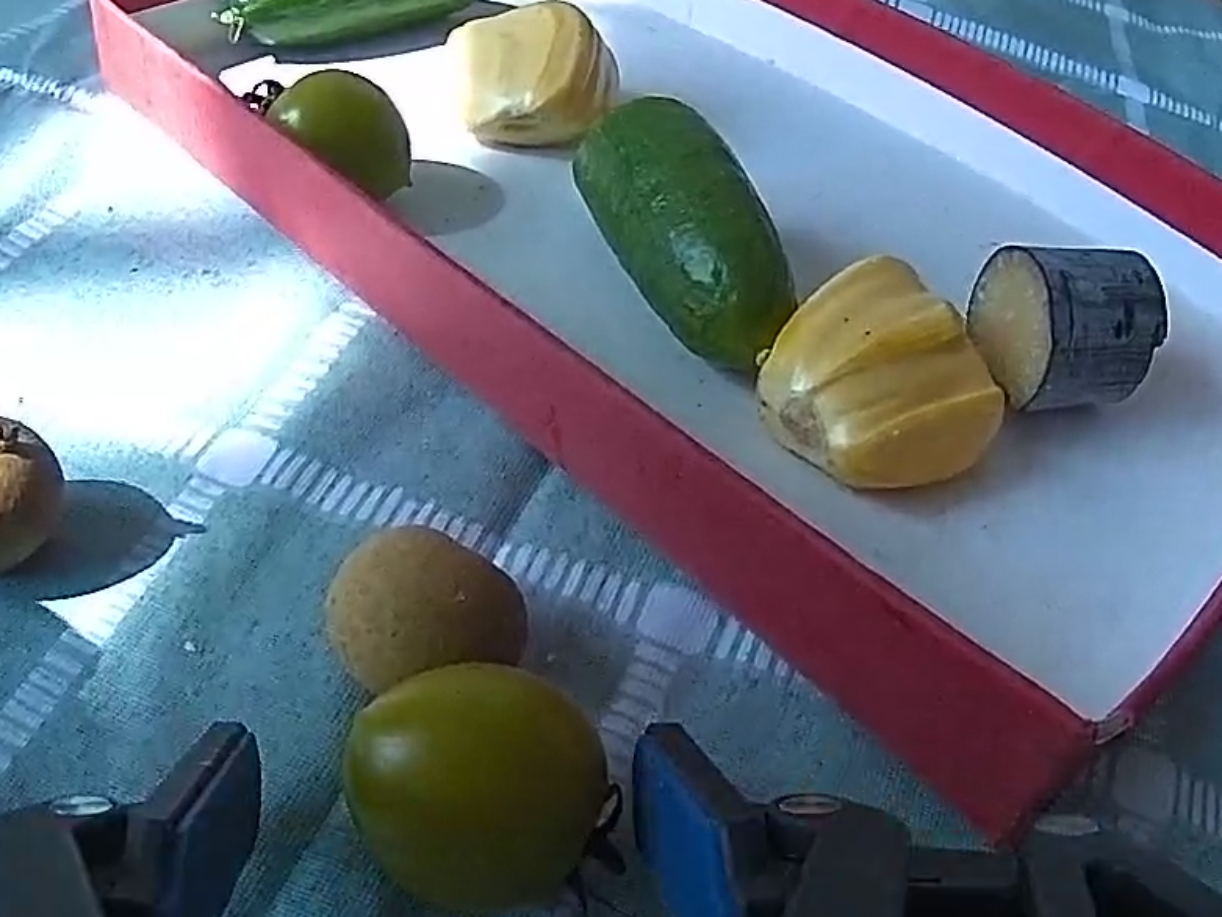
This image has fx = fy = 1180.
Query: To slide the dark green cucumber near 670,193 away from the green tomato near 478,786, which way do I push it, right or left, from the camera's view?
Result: right
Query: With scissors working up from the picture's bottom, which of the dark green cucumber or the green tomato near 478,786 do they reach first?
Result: the green tomato
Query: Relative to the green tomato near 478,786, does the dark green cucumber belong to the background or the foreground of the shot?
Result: the background
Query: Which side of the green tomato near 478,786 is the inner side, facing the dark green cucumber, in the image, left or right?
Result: right
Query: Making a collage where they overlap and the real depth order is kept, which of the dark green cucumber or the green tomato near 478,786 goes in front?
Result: the green tomato
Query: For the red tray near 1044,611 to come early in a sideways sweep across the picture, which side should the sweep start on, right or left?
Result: right
